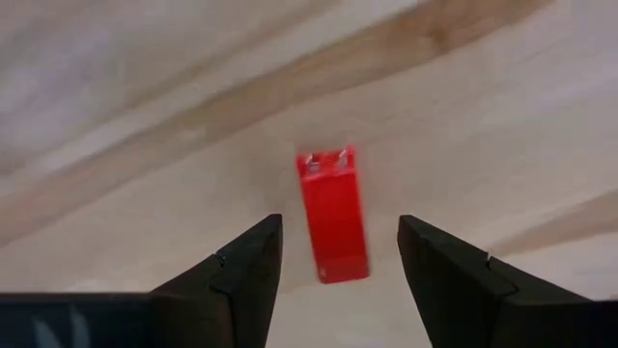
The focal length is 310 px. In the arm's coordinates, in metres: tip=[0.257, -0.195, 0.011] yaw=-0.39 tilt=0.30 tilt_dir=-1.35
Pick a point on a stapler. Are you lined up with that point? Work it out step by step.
Stapler: at (333, 215)
Spot straight below the gripper: (340, 231)
Error right in the image ≈ -0.005 m
Error up in the image ≈ 0.014 m
Image right, in the arm's axes = (cos(yaw), sin(yaw)) = (cos(-0.39), sin(-0.39)) = (0.925, -0.380)
Image up, in the arm's axes = (-sin(yaw), cos(yaw)) = (0.380, 0.925)
Move = error right × image right + error up × image up = -0.005 × (0.925, -0.380) + 0.014 × (0.380, 0.925) = (0.001, 0.015) m
Target = tip + move = (0.257, -0.195) + (0.001, 0.015) = (0.258, -0.180) m
Length of the move = √(0.001² + 0.015²) = 0.015 m
Lined up (within 0.02 m)? 0.015 < 0.02, so yes
